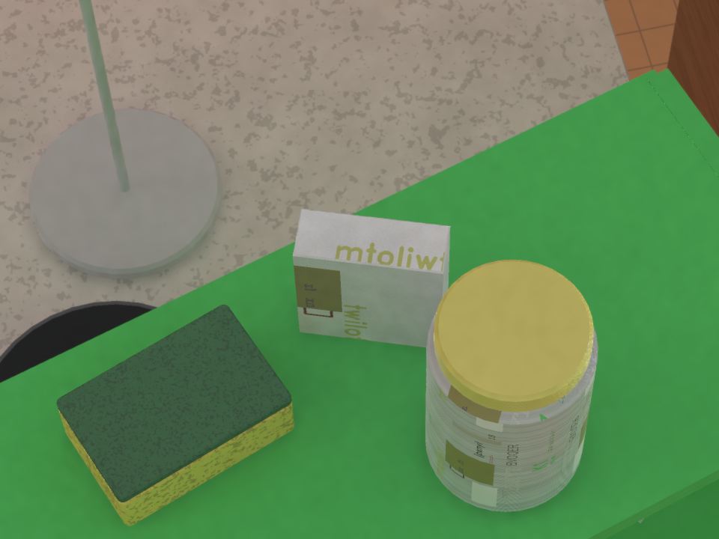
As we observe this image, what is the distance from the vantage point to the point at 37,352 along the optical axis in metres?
1.69

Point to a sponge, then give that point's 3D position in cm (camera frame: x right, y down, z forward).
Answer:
[177, 414], at (-9.1, 7.2, 113.2)

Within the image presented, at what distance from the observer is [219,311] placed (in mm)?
1159

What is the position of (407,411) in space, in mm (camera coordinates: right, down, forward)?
(25, 73, 1171)

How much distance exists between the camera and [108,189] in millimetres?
1802

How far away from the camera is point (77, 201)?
1.80 metres

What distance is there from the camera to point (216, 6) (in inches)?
74.87

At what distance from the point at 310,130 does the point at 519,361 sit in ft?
2.71

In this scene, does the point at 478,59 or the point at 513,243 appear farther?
the point at 478,59

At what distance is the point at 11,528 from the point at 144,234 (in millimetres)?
657

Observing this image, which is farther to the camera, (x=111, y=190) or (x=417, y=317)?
(x=111, y=190)

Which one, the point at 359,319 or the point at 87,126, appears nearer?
the point at 359,319

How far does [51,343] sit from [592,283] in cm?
60.6

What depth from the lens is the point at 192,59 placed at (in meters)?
1.88

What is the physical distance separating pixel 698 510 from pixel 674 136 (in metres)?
0.22

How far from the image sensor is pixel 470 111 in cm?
184.7

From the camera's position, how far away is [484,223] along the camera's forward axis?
122.3 cm

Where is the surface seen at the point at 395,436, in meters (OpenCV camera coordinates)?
(0.019, 0.085, 1.164)
